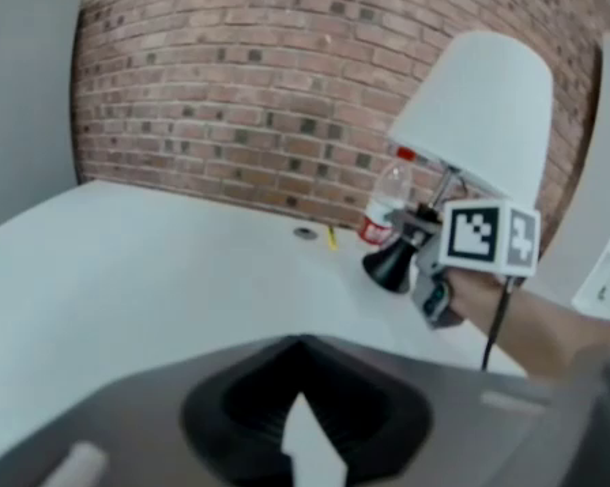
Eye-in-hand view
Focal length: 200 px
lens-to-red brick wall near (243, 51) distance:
41.7 centimetres.
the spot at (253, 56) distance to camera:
42.6 centimetres.
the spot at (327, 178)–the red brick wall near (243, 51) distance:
44.6 centimetres.
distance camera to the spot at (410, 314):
30.9 centimetres.
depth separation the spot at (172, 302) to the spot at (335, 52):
17.4 centimetres.
